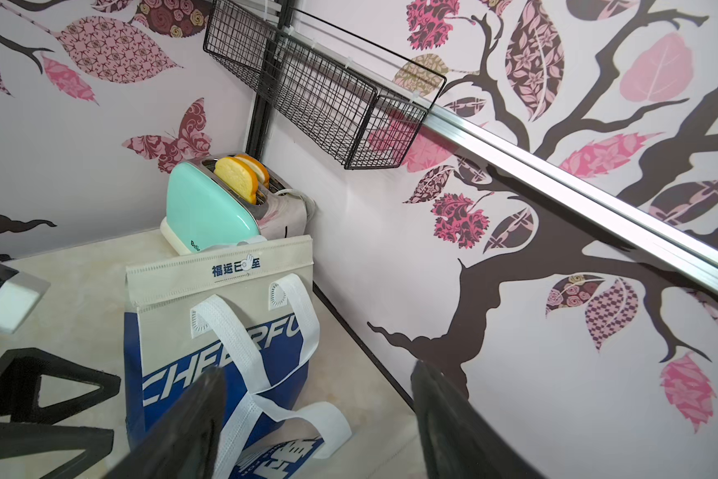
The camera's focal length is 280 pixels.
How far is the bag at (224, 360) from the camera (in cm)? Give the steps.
Actual size ≈ 18.9 cm
Opposite edges: (202, 252), (242, 449)
Size in pixels = √((242 − 202)² + (449 − 252)²) = 201 px
Depth = focal length × actual size / size in pixels = 280 × 18.9 / 201 = 26.3 cm
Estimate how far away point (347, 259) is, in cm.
61.1
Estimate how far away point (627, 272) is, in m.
0.318
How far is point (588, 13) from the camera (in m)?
0.299
